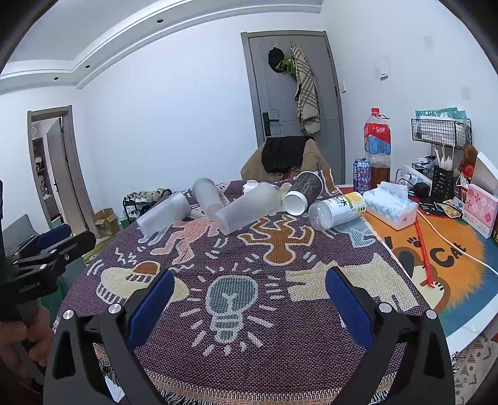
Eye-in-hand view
Let's figure out how wide the frosted cup @ <261, 201> is.
Answer: 6.9 cm
I need to know which of the patterned woven cloth @ <249, 326> and the frosted cup @ <261, 201> is farther from the camera.
Answer: the frosted cup
Which one is more in the foreground, the dark paper cup @ <307, 187> or the tissue pack @ <388, 203>?
Answer: the tissue pack
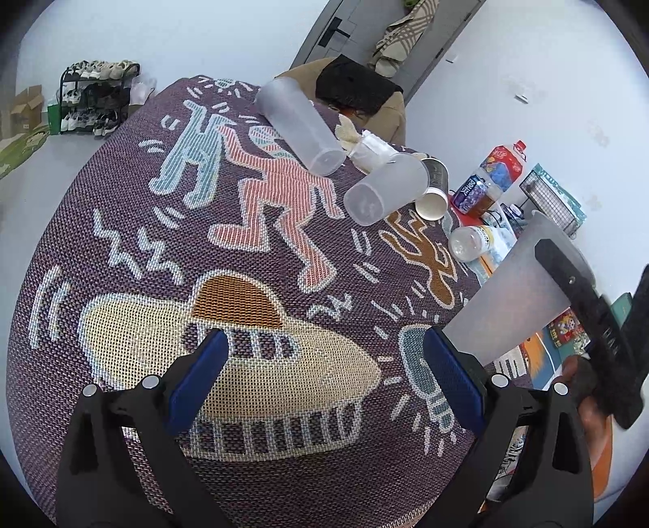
Let's figure out how wide the frosted translucent plastic cup @ <397, 182> is.
Answer: 6.2 cm
I need to know which of the patterned woven cloth @ <194, 224> and the frosted translucent plastic cup @ <397, 182> is farther from the camera.
Answer: the frosted translucent plastic cup
